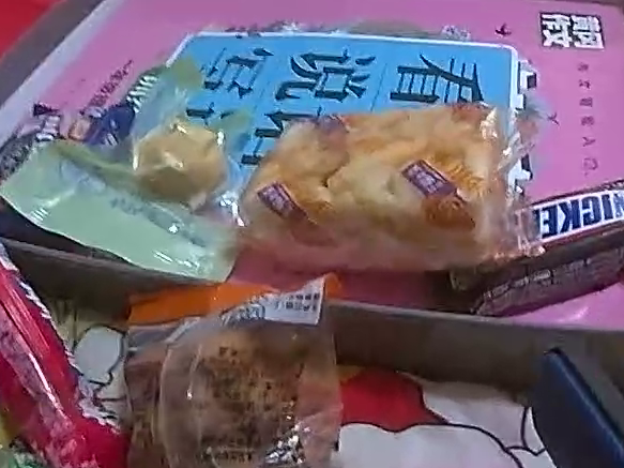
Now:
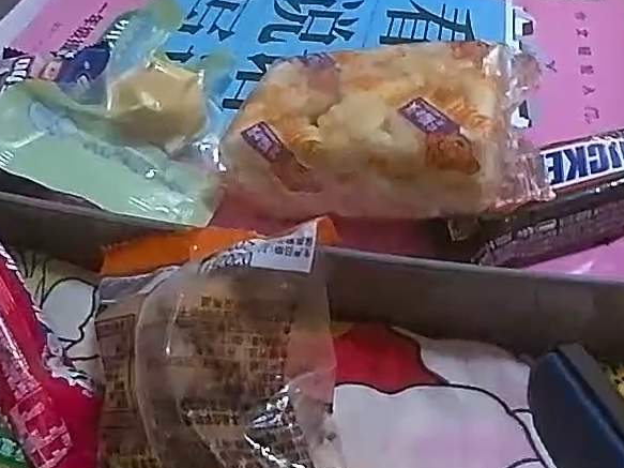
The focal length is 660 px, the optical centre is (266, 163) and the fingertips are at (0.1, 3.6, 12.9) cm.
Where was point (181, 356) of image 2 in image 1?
[201, 399]
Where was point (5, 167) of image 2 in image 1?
[39, 223]
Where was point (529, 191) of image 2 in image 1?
[520, 246]
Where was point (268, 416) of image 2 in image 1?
[279, 452]
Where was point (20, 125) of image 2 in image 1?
[52, 183]
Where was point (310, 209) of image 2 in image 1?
[322, 263]
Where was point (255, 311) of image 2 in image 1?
[268, 358]
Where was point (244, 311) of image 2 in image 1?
[258, 358]
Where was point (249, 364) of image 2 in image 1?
[263, 406]
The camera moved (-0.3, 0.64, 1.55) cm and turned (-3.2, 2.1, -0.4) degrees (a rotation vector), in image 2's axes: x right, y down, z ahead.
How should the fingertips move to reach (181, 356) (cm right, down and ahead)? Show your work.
In image 1: (201, 399)
Lens distortion: small
Corrected for the turn = (201, 399) rotated by (3.2, -2.1, 0.4) degrees = (176, 359)
Disparity in x = 176 - 181 = -5 px, too small to triangulate
Depth by eye ≈ 12.7 cm
Right of the camera ≈ -1.7 cm
Down from the camera ≈ 3.9 cm
Offset = (right, down, depth) - fingertips = (-1.7, 3.9, 12.7) - (0.1, 3.6, 12.9) = (-1.8, 0.3, -0.2) cm
Between the fingers? yes
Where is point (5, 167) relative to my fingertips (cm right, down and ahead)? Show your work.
In image 1: (39, 223)
Lens distortion: too large to triangulate
Depth by eye ≈ 18.4 cm
Right of the camera ≈ -7.7 cm
Down from the camera ≈ 0.1 cm
Offset = (right, down, depth) - fingertips = (-7.7, 0.1, 18.4) - (0.1, 3.6, 12.9) = (-7.8, -3.5, 5.5) cm
Between the fingers? no
